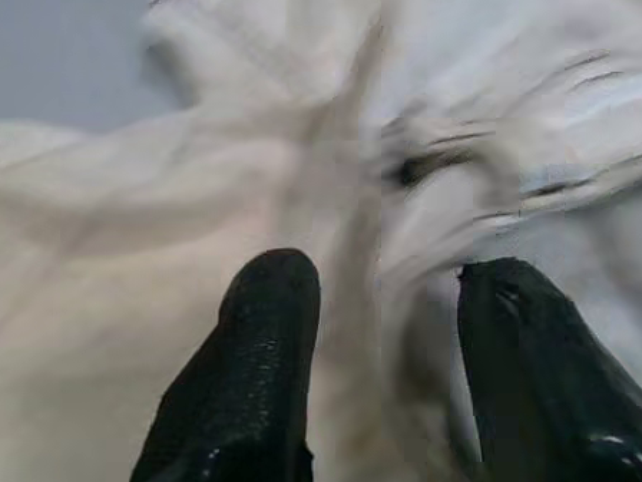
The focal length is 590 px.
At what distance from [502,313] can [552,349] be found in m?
0.011

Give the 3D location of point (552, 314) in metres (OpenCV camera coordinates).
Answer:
(0.030, 0.009, 0.074)

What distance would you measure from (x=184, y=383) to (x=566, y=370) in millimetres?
44

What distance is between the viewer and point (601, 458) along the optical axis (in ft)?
0.195

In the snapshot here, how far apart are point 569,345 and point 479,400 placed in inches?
0.78

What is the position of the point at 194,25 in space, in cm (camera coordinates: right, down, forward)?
(-6.5, -11.2, 30.2)

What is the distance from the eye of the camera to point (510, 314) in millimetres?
77

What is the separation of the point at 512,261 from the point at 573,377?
0.031 meters

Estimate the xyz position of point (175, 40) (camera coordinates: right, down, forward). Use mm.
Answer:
(-74, -102, 298)

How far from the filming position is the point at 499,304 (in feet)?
0.263

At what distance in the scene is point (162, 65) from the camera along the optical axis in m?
0.301

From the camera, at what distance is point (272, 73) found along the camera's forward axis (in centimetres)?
27.1

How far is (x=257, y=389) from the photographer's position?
0.210ft

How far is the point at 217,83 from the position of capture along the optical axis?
270mm

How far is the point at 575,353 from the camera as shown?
0.221 ft

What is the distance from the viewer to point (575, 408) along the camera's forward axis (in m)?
0.062
